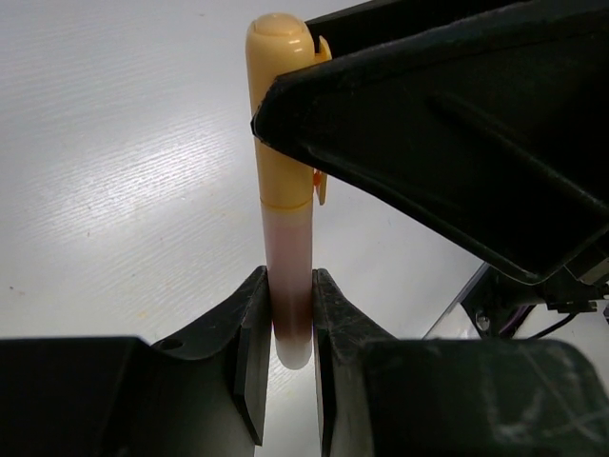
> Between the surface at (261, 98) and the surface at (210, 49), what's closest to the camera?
the surface at (261, 98)
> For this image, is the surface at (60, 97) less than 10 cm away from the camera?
no
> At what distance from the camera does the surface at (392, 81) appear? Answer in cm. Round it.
approx. 7 cm
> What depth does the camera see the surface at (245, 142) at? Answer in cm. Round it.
approx. 39 cm
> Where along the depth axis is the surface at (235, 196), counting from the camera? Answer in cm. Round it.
approx. 37 cm
